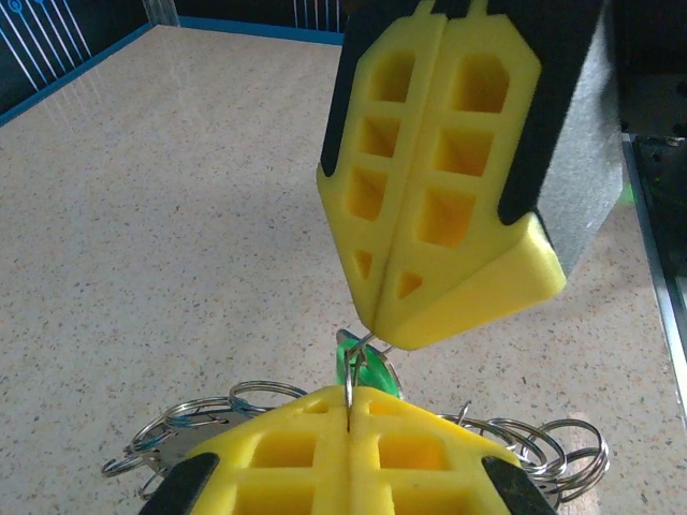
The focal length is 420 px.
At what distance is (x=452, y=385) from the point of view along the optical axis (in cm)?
27.9

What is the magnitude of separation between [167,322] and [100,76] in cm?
45.5

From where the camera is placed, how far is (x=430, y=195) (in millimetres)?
78

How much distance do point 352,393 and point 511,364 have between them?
0.238 metres

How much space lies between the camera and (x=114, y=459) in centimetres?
25.0

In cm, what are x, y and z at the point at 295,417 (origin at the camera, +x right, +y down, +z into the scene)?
(-0.9, 2.9, 7.5)

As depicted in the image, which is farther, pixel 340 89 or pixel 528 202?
pixel 340 89

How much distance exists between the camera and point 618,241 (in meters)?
0.363

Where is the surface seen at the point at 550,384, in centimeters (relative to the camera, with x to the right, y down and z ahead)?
(13.9, 8.6, 27.9)

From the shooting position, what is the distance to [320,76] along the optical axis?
1.863 ft

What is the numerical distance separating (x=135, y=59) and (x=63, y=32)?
100 mm

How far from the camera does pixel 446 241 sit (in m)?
0.081

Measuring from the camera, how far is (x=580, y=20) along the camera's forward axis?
60 mm

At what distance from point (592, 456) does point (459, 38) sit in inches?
10.53

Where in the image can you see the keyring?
(352, 378)

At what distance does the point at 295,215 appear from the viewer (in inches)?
15.32

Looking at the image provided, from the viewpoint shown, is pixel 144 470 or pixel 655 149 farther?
pixel 655 149

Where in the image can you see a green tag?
(373,373)

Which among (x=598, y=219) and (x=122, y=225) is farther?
(x=122, y=225)
